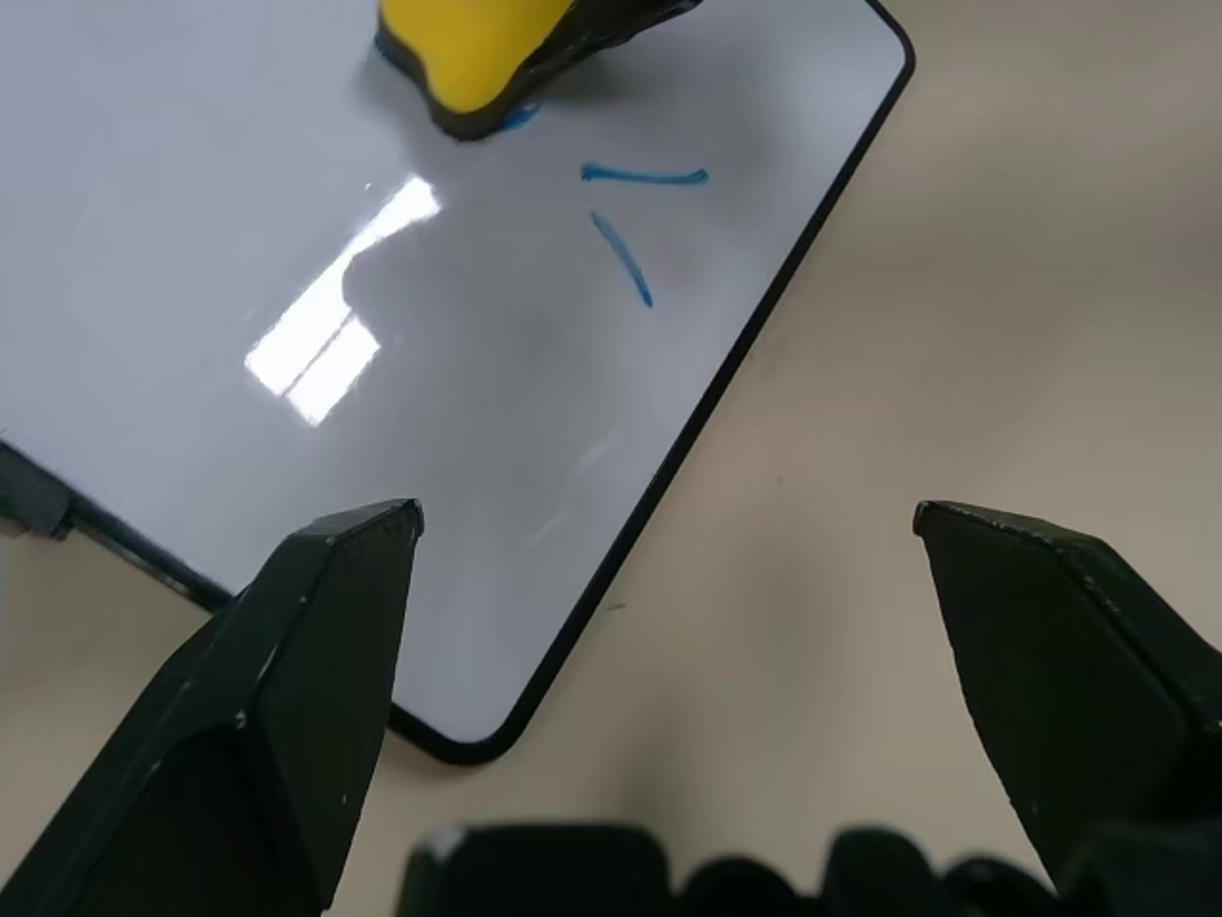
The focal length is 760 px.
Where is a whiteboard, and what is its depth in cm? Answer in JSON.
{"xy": [294, 306], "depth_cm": 15.6}
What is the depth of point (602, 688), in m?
0.165
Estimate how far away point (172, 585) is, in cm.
13.8
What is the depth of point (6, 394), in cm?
13.2
